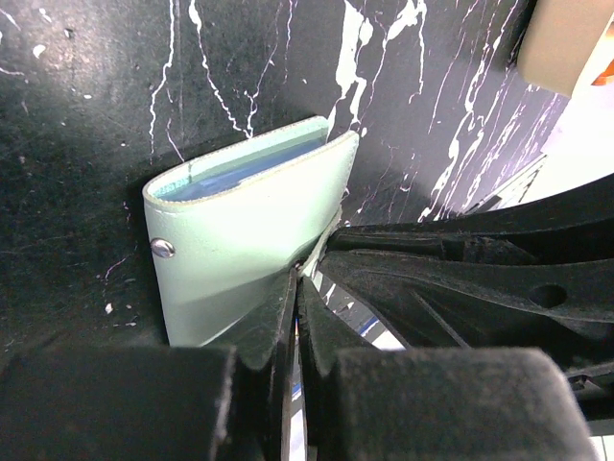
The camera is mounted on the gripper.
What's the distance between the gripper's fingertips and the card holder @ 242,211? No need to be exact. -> 46mm
